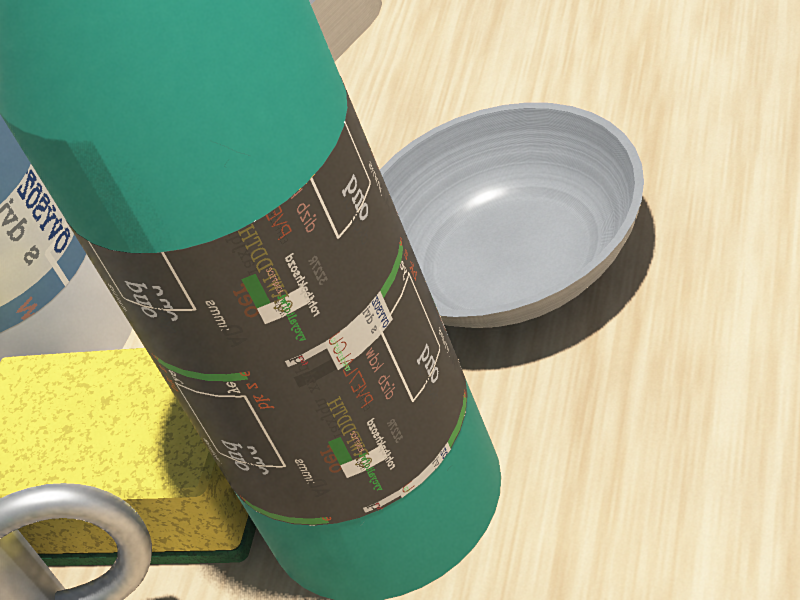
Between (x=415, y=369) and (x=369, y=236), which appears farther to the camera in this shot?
(x=415, y=369)

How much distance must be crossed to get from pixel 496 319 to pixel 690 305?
64 millimetres

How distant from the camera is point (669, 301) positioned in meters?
0.509

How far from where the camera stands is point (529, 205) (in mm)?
554

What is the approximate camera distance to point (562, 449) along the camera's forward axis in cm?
48.0

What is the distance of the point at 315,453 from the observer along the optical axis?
0.413 m

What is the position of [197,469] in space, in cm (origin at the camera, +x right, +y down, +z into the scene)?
(-6.0, 5.1, 46.7)

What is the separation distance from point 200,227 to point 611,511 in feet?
0.553

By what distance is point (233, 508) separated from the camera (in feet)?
1.574

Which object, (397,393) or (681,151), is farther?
(681,151)

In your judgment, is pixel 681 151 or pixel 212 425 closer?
pixel 212 425

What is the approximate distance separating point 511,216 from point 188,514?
16.2 centimetres

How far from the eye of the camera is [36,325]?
540mm

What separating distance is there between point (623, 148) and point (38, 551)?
0.762 feet

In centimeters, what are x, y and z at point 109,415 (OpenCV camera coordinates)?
(-9.2, 3.6, 49.4)

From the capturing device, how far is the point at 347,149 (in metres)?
0.375

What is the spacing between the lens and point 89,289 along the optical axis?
1.814 ft
